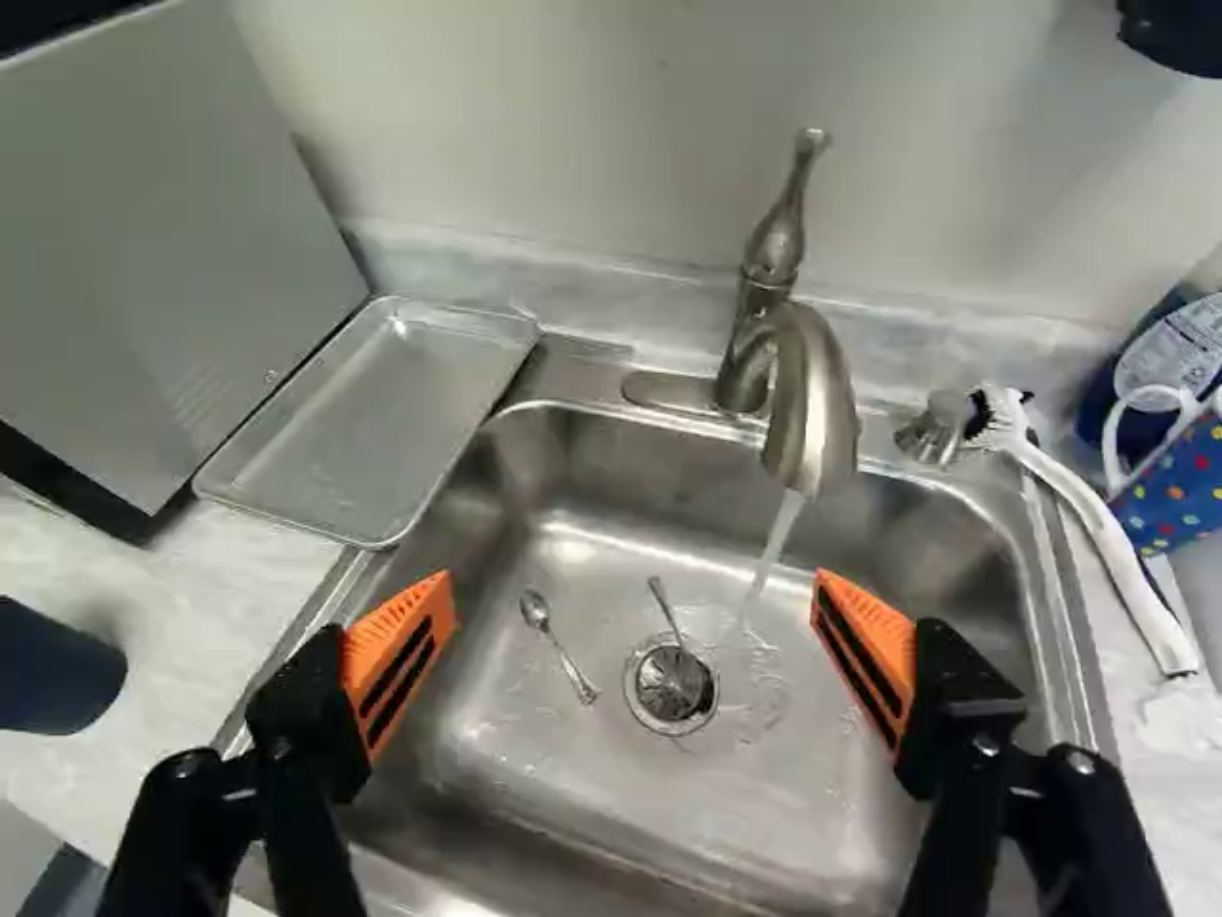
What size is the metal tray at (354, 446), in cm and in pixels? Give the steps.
Actual span ≈ 32.4 cm
Endpoints: (283, 521), (482, 312)
Span in the image = √((482 − 283)² + (521 − 312)²) = 289 px
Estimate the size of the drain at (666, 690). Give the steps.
Actual span ≈ 9.8 cm
Endpoints: (638, 719), (698, 659)
Span in the image = √((698 − 638)² + (719 − 659)²) = 85 px
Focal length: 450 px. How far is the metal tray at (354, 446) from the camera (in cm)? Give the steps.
Distance from the camera = focal length × actual span / span in the image = 450 × 32.4 / 289 = 50.4 cm
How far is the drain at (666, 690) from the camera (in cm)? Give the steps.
Distance from the camera = focal length × actual span / span in the image = 450 × 9.8 / 85 = 51.9 cm
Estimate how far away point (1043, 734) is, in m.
0.324
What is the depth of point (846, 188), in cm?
40.5
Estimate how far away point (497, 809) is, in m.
0.463
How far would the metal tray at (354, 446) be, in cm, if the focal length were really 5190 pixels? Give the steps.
Distance from the camera = focal length × actual span / span in the image = 5190 × 32.4 / 289 = 581.9 cm
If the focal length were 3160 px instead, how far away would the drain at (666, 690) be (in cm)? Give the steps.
Distance from the camera = focal length × actual span / span in the image = 3160 × 9.8 / 85 = 364.3 cm
